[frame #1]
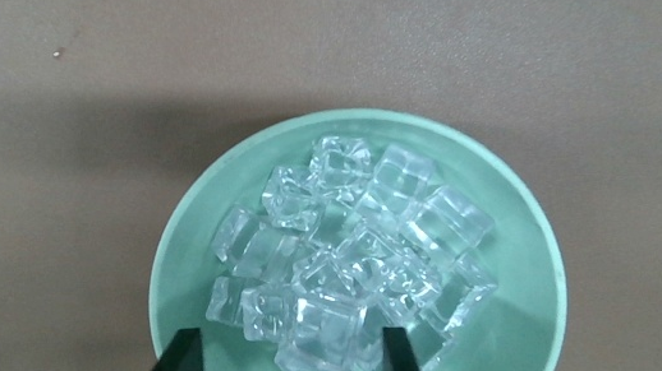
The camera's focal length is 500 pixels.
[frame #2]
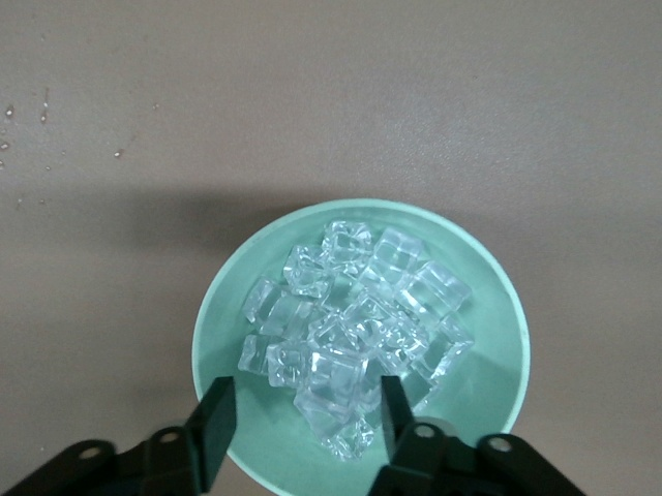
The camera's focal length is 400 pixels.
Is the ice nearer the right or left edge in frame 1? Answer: Right
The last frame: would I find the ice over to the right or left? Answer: Right
